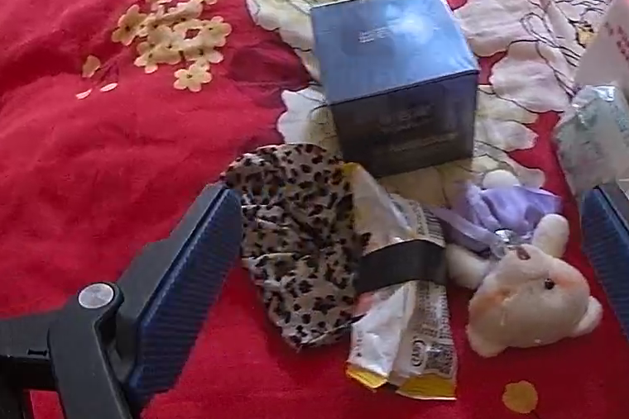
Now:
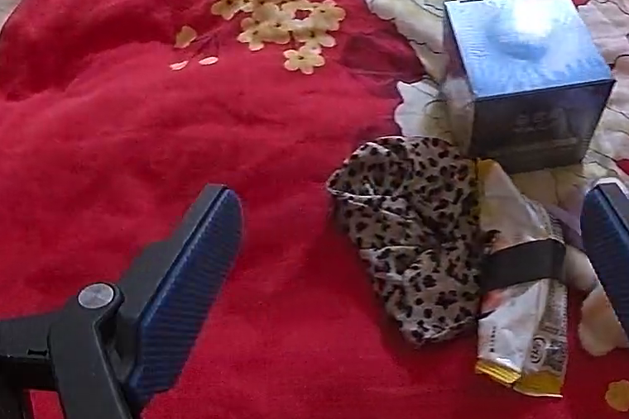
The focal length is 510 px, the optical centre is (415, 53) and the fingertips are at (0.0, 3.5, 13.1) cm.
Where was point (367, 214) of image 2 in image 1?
[245, 224]
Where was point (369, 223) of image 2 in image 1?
[247, 232]
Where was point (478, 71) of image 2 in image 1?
[338, 75]
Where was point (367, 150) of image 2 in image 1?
[242, 161]
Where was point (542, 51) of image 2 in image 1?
[405, 48]
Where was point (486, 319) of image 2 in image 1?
[357, 323]
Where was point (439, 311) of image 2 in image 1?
[318, 316]
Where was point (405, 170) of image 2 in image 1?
[279, 178]
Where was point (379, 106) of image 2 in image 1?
[264, 116]
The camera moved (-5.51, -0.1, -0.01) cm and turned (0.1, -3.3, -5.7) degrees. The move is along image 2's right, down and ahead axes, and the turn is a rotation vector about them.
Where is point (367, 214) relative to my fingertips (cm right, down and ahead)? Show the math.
In image 1: (245, 224)
Lens distortion: too large to triangulate
Depth ≈ 23.6 cm
Right of the camera ≈ -2.3 cm
Down from the camera ≈ 7.8 cm
From the fingertips = (right, down, depth) - fingertips = (-2.3, 7.8, 23.6) - (0.0, 3.5, 13.1) = (-2.3, 4.3, 10.5) cm
Between the fingers? no
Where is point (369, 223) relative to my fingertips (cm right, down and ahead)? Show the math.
In image 1: (247, 232)
Lens distortion: too large to triangulate
Depth ≈ 23.5 cm
Right of the camera ≈ -2.2 cm
Down from the camera ≈ 8.2 cm
From the fingertips = (right, down, depth) - fingertips = (-2.2, 8.2, 23.5) - (0.0, 3.5, 13.1) = (-2.2, 4.7, 10.4) cm
Between the fingers? no
